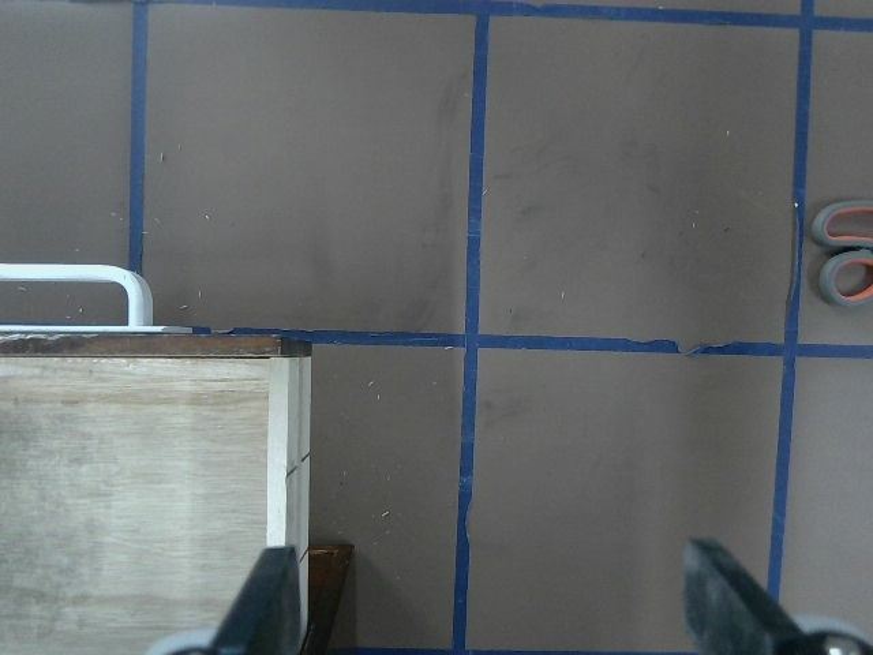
### Sweeping your eyes across this photo in one direction, from which side, left or right, should you start so that the handle near 138,289 is seen before the scissors near 850,238?
left

### Scanning the image column by column from left to right, which do you reach first, the handle near 138,289 or the scissors near 850,238?
the handle

### If the two were slid sideways, each keeping its distance from the camera, until they overlapped in the picture, which of the scissors near 850,238 or the handle near 138,289 would be partly hidden?
the scissors

### If a robot cleared objects in order of distance from the camera, farthest first, would the handle near 138,289 be cleared before the scissors near 850,238?
no

